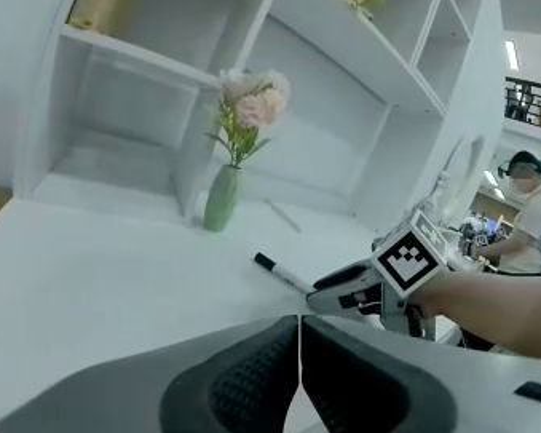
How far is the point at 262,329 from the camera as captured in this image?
9.8 centimetres

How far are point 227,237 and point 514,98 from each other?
5.691 meters

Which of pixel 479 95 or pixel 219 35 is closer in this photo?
pixel 219 35

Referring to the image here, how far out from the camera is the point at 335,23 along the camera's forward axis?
0.451 m

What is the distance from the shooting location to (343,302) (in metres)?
0.326

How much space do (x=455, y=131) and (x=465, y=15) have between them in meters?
0.851

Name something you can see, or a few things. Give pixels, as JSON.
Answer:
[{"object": "person", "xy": [527, 211]}]

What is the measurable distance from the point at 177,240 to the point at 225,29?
475 mm

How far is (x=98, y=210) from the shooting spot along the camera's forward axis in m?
0.370

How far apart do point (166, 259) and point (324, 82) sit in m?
0.701

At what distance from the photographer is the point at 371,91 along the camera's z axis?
80.5 cm

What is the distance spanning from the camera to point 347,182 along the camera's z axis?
0.966m

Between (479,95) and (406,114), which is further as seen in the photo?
(479,95)

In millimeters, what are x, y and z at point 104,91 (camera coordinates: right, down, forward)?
(-393, -279, 467)

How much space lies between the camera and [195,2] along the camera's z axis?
43.9 centimetres

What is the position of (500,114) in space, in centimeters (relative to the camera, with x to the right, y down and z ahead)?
(215.8, -94.7, 155.7)

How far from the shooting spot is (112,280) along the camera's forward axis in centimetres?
26.3

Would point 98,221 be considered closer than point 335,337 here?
No
